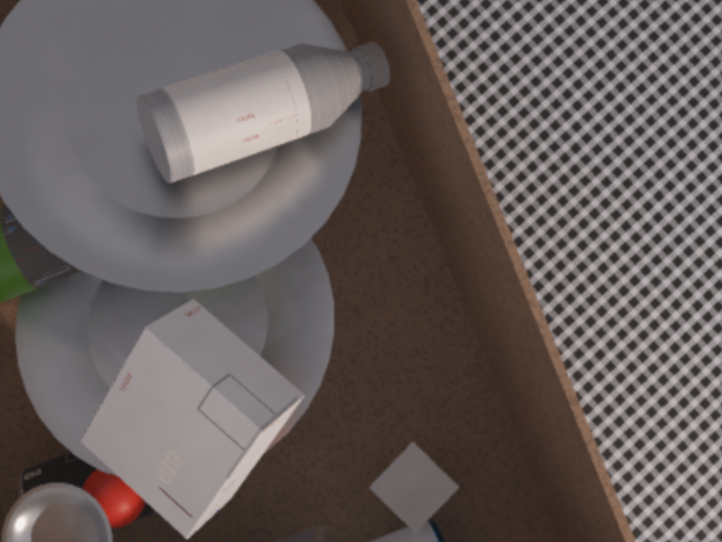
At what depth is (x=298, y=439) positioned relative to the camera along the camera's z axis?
79.1cm

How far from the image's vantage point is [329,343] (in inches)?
27.43

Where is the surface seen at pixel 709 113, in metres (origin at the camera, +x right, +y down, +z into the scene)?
(0.284, -0.128, 0.830)

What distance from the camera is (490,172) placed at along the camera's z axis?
2.675 ft

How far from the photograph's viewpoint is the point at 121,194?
653 millimetres

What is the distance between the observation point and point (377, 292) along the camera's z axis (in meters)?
0.801

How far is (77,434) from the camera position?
69.0cm

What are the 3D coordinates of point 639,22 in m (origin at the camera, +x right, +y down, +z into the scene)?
(0.227, -0.203, 0.830)

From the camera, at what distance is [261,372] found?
1.937 feet

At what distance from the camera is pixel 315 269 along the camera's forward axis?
2.330ft

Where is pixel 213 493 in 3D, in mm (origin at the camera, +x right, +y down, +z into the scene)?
(-85, 128, 582)

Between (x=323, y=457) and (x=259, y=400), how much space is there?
9.18 inches

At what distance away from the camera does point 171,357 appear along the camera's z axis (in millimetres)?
565

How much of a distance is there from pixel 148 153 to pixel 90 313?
0.132 meters
